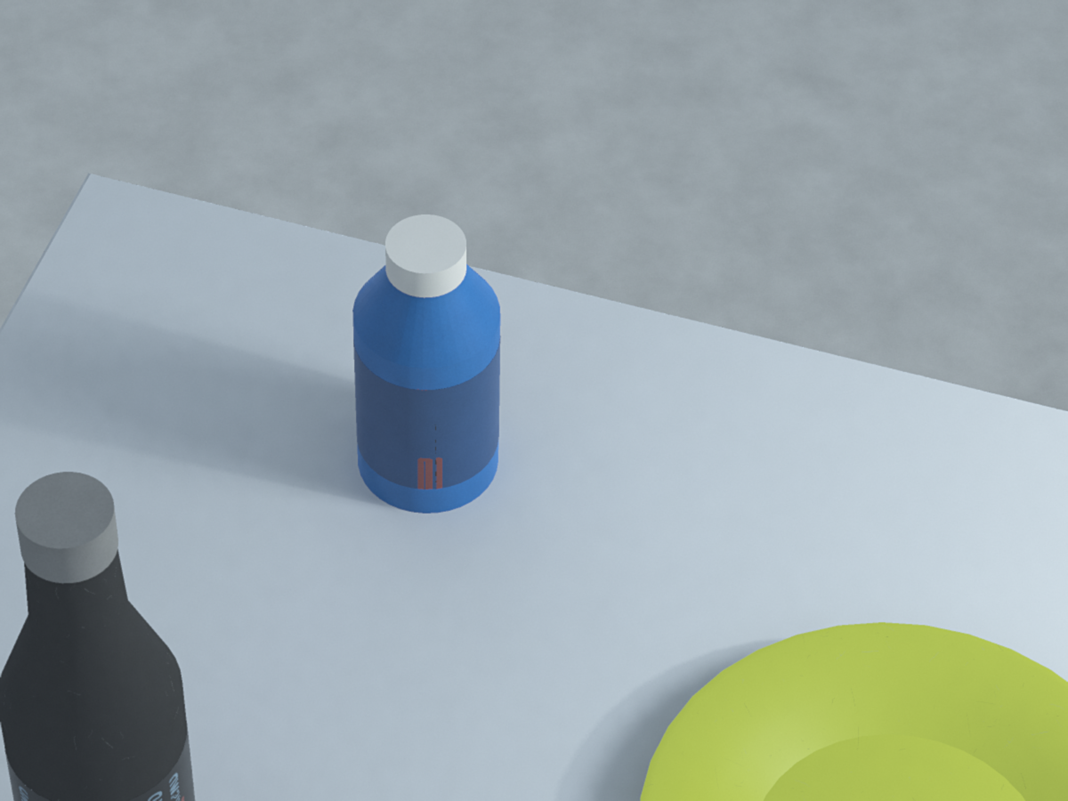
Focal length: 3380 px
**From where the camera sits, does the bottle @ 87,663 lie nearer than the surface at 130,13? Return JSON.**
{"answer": true}

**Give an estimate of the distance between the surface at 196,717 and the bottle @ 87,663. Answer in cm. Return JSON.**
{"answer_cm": 20}

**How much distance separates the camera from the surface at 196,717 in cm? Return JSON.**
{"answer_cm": 126}

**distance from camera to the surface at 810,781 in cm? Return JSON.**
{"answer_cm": 124}

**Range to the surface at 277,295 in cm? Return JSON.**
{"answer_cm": 140}

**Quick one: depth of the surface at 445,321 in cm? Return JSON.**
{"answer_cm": 125}

